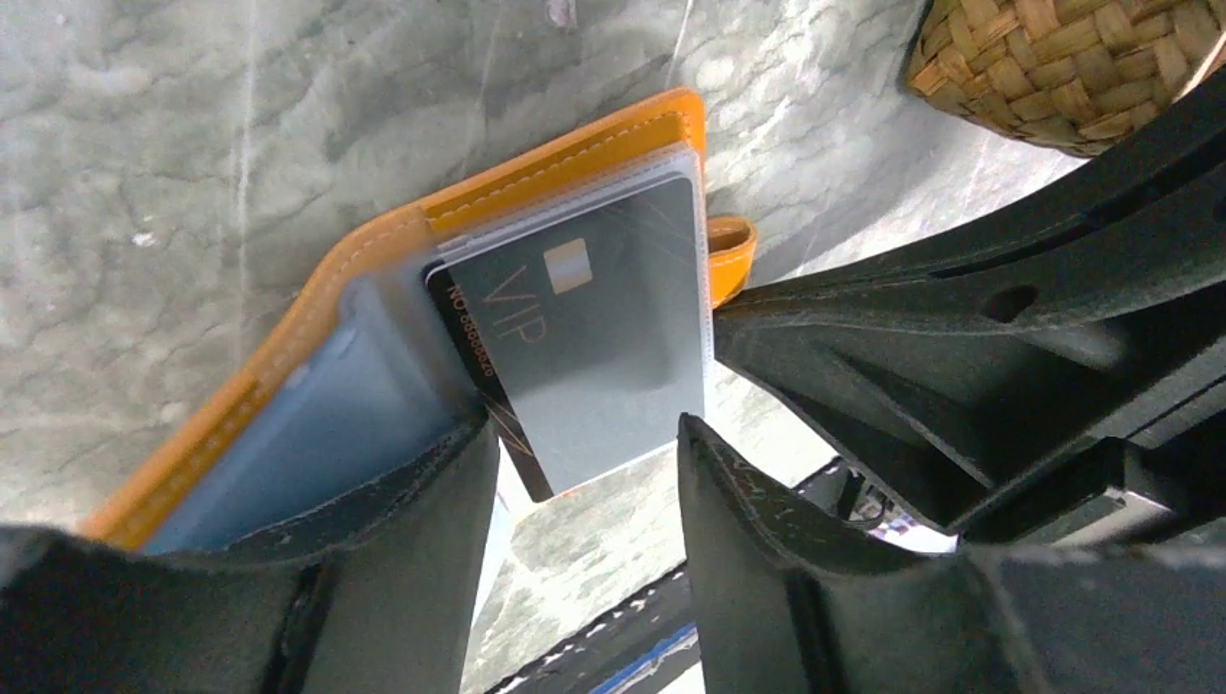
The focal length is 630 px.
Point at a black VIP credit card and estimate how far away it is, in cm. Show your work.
Pixel: (573, 304)
Opposite edges: (479, 385), (705, 300)
Apparent size = √((705 − 479)² + (385 − 300)²) = 241 px
Actual size ≈ 5.3 cm
Distance = focal length × actual size ÷ apparent size = 630 × 5.3 ÷ 241 = 13.9 cm
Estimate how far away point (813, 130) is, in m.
0.163
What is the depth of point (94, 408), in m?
0.100
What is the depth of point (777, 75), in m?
0.145
